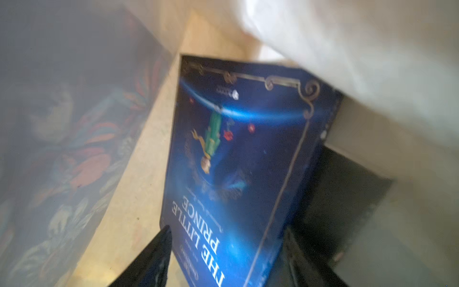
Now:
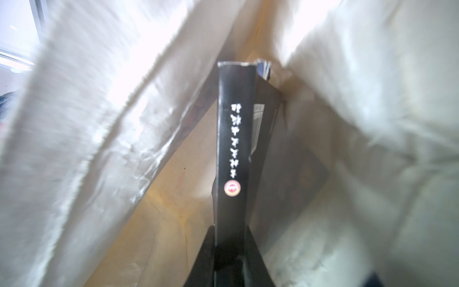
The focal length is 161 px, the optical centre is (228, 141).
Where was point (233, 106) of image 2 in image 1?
moved
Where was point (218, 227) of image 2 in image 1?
moved
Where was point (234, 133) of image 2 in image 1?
moved
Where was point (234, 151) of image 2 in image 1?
moved
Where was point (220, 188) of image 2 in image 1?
moved
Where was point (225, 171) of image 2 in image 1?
moved
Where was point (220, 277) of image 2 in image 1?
on the gripper
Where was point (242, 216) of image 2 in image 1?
moved
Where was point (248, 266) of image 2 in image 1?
on the gripper
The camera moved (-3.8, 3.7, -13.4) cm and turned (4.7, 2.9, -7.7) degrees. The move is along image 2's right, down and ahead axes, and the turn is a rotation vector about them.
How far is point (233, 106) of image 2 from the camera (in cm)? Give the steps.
In image 1: it moved, so can't triangulate
Estimated depth ≈ 5.9 cm
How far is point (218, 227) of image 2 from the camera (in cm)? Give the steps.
In image 1: it moved, so can't triangulate
Estimated depth ≈ 6.7 cm
